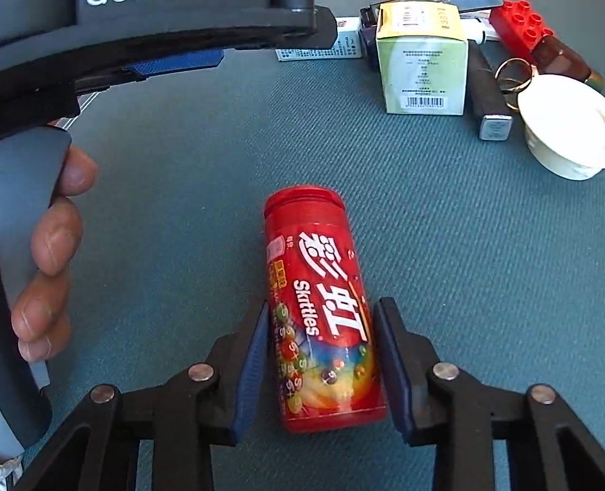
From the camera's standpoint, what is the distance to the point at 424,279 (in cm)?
12.9

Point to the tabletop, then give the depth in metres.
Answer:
(492,260), 0.124 metres

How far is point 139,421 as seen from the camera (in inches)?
2.68

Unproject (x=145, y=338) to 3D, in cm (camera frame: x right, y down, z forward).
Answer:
(-7.7, 4.6, 14.9)

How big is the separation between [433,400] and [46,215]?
0.118 meters

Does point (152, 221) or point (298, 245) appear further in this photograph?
point (152, 221)

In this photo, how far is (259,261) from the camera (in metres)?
0.153

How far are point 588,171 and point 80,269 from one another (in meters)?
0.293

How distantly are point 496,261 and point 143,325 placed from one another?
0.543ft

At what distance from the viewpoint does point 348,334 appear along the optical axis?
0.102 meters

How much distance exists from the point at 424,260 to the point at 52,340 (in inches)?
5.72

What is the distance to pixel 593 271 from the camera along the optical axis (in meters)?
0.106

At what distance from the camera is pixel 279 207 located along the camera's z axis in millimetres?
129

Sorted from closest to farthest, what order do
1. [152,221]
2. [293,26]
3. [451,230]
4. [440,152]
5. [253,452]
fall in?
1. [293,26]
2. [253,452]
3. [451,230]
4. [440,152]
5. [152,221]

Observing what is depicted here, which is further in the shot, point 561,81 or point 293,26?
point 561,81

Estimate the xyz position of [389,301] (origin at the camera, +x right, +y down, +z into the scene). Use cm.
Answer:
(3.0, 1.9, 11.2)

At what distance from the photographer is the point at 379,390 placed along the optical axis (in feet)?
0.324

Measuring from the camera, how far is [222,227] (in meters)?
0.169
